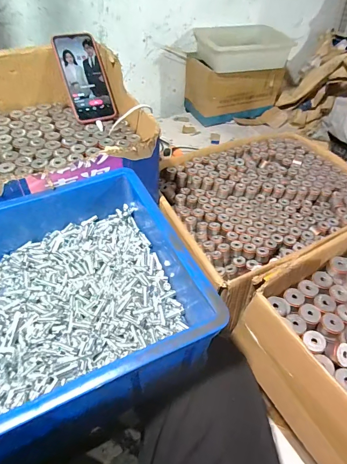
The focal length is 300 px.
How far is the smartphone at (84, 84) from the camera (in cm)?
56.9
